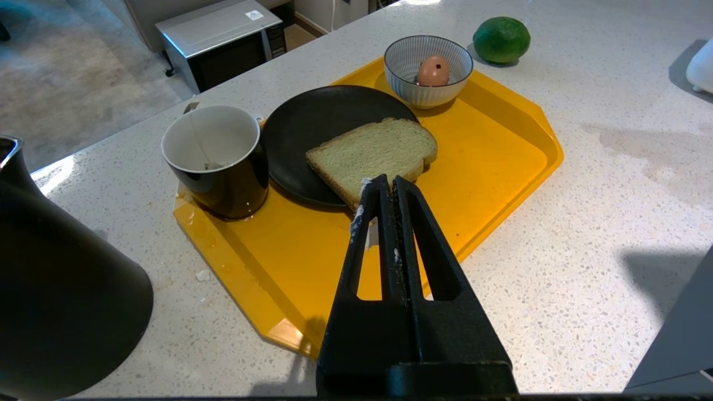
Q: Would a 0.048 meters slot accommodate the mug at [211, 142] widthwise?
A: Nope
